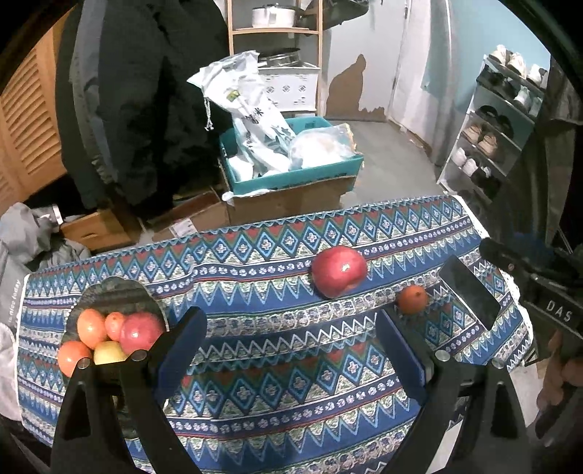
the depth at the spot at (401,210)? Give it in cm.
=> Its depth is about 39.1 centimeters.
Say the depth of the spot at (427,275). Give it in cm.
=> Looks like 33.7 centimeters.
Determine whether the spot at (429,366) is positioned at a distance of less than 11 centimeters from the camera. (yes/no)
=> Yes.
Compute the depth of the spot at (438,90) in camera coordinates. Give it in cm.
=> Roughly 102.9 centimeters from the viewpoint.
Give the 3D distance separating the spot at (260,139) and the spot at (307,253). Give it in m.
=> The distance is about 0.337 meters.
